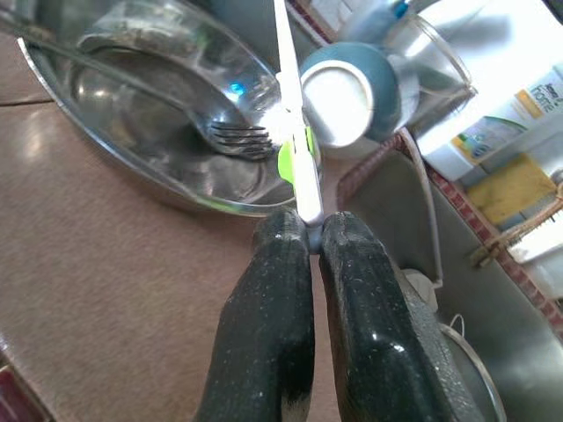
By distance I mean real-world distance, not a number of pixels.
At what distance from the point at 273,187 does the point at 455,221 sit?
36.1cm

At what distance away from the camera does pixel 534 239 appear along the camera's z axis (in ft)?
1.522

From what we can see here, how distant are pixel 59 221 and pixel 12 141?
0.034 m

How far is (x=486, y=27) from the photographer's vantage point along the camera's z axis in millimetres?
460

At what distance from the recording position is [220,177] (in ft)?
0.606

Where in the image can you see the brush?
(290, 89)

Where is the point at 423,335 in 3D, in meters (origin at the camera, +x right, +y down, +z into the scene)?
(0.024, 0.022, 0.060)

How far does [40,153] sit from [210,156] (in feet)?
0.260

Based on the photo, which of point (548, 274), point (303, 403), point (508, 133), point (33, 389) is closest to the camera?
point (303, 403)

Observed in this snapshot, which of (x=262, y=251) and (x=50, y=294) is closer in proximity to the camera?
(x=262, y=251)

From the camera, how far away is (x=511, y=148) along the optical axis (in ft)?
1.602

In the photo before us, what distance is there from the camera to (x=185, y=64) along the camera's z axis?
19.7 centimetres

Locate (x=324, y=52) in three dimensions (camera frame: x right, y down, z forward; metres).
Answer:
(0.028, -0.105, 0.238)

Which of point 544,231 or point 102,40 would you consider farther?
point 544,231

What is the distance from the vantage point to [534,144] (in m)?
0.479

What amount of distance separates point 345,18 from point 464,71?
7.96 inches

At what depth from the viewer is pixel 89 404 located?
95 millimetres

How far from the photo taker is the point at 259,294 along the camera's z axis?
0.208ft
